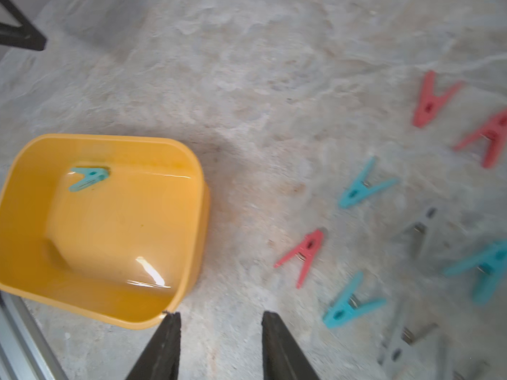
Question: Drawing a vertical divider line midway between the blue peg at pixel (361, 189) and the red peg at pixel (495, 129), which side of it is the blue peg at pixel (361, 189) on, right or left?
Answer: left

Question: If a sheet were pulled sideways across the picture so it covered the red peg at pixel (495, 129) before the blue peg at pixel (361, 189), which side would it come from, left or right?
Answer: right

Question: With 12 o'clock as straight ahead, which is closer to the direction of the teal clothespin at pixel (493, 259) for a viewer at the camera looking where it looks: 9 o'clock or 3 o'clock?
Answer: 3 o'clock

